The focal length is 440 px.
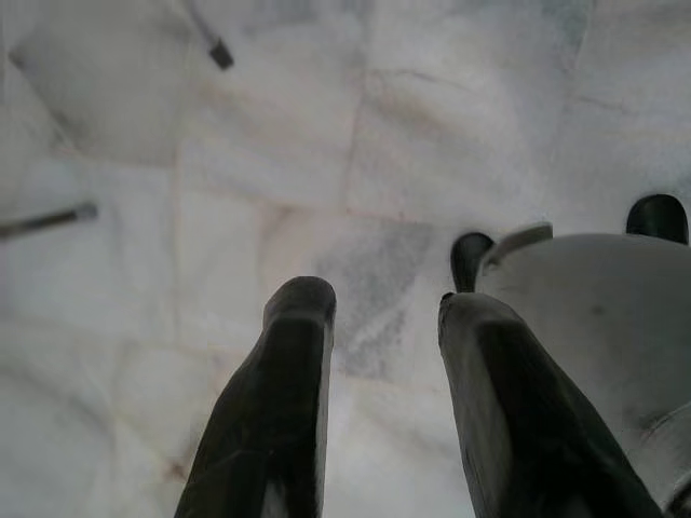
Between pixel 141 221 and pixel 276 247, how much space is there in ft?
0.76

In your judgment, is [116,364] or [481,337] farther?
[116,364]

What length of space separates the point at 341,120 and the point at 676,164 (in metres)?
0.45

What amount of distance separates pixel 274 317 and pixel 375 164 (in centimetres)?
57.7

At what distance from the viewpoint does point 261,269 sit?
683 mm

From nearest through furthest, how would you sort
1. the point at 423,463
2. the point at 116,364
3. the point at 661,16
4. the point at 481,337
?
the point at 481,337 < the point at 661,16 < the point at 423,463 < the point at 116,364

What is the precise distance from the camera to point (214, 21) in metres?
0.65

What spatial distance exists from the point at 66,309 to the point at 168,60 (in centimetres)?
47.0

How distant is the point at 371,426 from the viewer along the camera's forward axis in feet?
2.25

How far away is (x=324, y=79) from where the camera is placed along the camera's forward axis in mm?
631

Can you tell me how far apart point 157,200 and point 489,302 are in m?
0.70

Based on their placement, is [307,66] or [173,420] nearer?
[307,66]

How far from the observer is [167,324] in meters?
0.73

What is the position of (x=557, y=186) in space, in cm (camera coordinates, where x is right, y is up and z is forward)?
(28.8, 10.4, 60.1)

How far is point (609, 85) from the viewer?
22.71 inches

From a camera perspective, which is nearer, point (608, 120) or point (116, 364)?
point (608, 120)

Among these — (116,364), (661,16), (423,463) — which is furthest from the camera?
(116,364)

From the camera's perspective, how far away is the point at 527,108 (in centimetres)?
59.5

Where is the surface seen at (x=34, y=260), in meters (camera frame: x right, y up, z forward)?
(-0.565, 0.003, 0.788)

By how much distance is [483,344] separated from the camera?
0.242 feet

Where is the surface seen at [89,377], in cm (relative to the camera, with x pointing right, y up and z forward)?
(-46.9, -20.8, 79.4)

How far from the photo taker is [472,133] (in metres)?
0.61

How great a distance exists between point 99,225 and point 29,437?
1.499 ft
